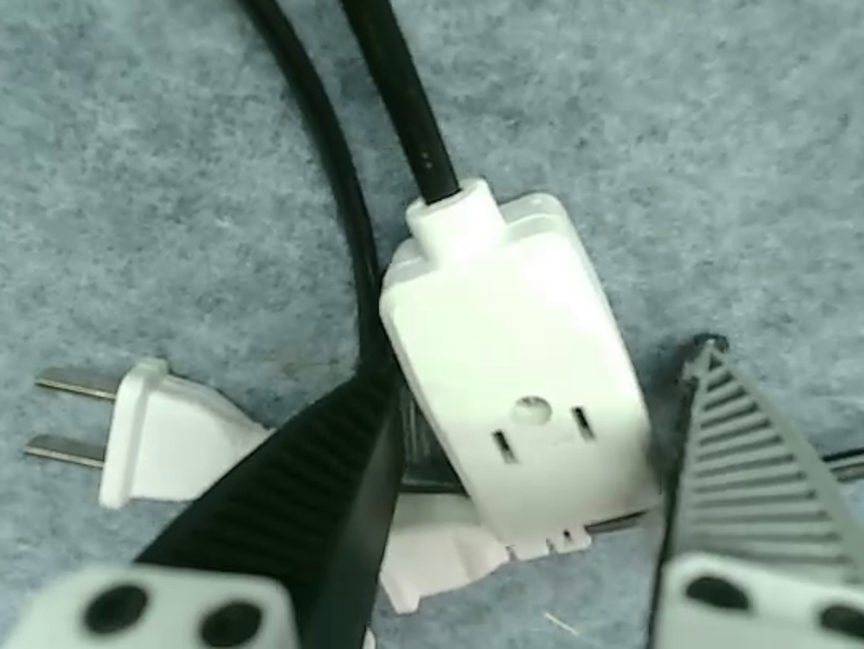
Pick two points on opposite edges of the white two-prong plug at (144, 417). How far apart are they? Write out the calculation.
Actual span ≈ 2.1 cm
Opposite edges: (102, 480), (173, 376)
Span in pixels = sqrt((173 - 102)^2 + (480 - 376)^2) = 126 px
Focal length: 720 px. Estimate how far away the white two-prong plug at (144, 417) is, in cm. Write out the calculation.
Distance = focal length * actual span / span in pixels = 720 * 2.1 / 126 = 12.0 cm
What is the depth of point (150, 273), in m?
0.119
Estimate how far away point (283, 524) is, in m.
0.089
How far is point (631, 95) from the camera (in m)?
0.099
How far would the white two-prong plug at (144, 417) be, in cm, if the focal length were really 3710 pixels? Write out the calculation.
Distance = focal length * actual span / span in pixels = 3710 * 2.1 / 126 = 61.8 cm
